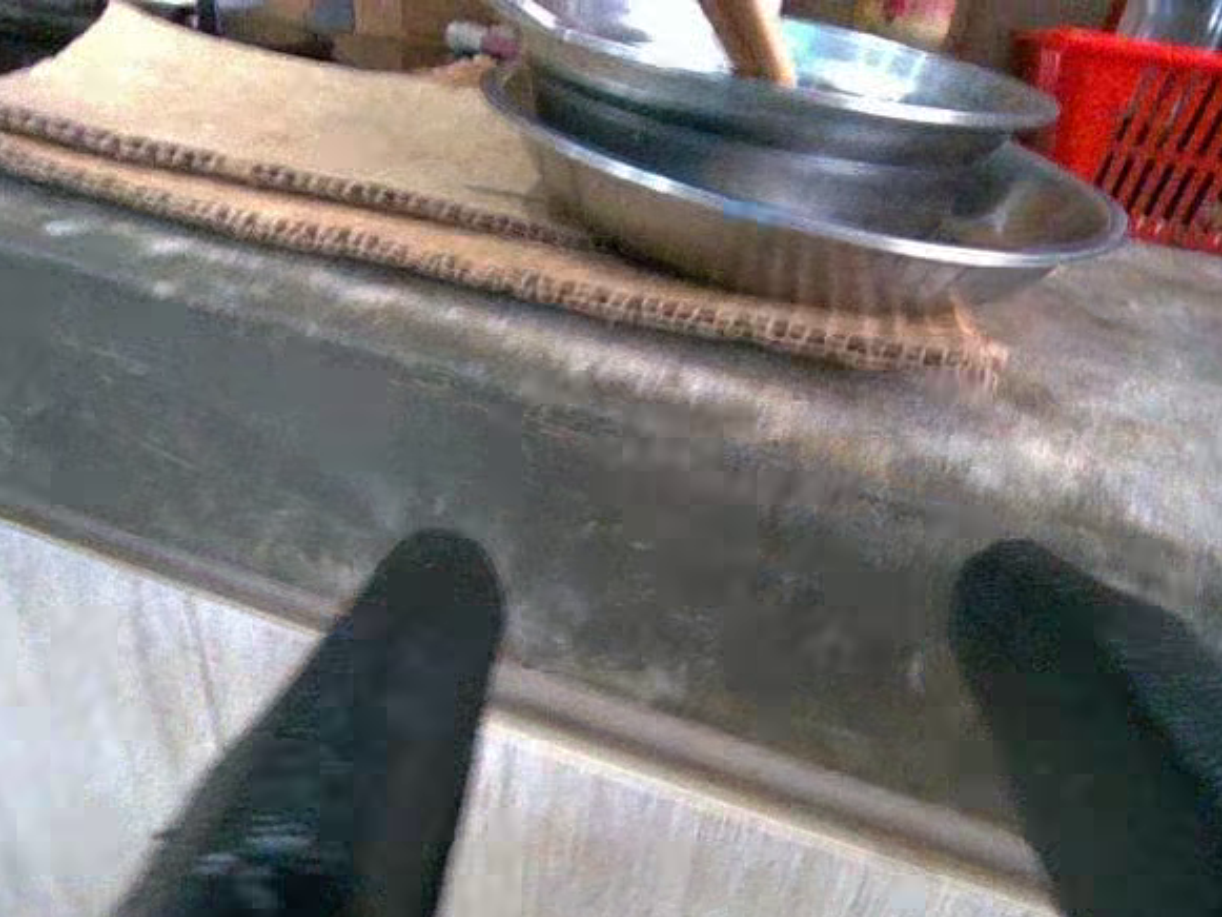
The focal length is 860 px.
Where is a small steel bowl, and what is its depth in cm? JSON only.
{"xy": [695, 215], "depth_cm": 18.5}
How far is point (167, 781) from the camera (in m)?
0.30
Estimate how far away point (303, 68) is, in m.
0.32
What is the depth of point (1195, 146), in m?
0.40
